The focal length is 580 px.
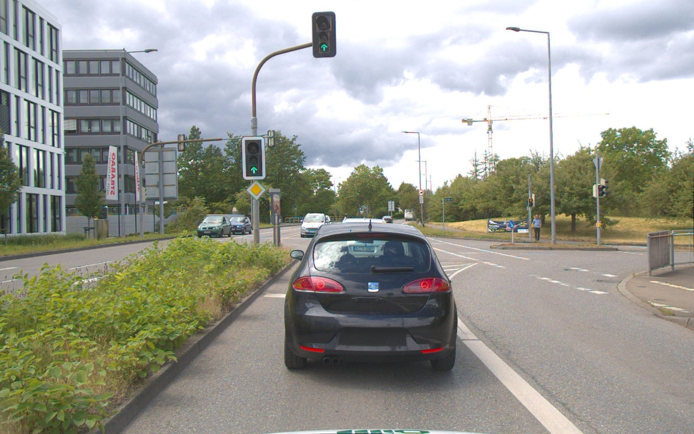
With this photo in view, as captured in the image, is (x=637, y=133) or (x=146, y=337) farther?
(x=637, y=133)

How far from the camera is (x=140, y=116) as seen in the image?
245ft

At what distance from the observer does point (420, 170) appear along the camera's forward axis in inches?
2542

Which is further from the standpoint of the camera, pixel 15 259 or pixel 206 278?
pixel 15 259

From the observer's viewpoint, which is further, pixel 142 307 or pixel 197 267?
pixel 197 267

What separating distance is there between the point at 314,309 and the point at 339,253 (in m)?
0.79

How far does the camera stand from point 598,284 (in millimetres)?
13785

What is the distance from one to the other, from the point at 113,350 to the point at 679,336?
698 cm

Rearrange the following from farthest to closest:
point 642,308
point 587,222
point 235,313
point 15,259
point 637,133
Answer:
point 637,133, point 587,222, point 15,259, point 642,308, point 235,313

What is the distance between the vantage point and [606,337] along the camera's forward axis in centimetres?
765

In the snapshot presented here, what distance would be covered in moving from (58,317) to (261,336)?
263 centimetres

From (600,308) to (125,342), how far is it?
7.99 metres

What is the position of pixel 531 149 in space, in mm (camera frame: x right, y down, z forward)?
(16426, -5653, 53709)

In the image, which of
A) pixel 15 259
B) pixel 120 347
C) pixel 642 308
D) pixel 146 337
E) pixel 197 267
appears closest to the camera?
pixel 120 347

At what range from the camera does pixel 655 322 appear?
8.79m

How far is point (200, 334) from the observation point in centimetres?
698

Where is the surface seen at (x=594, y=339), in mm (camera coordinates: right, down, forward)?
(3120, 1549, 7534)

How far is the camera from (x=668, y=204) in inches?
1877

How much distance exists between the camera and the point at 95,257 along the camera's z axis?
71.5ft

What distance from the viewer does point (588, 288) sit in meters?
13.1

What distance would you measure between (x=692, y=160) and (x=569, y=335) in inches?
1854

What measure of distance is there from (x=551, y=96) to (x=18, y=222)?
3875 centimetres

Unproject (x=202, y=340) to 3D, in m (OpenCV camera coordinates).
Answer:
(-1.72, 1.38, 6.67)
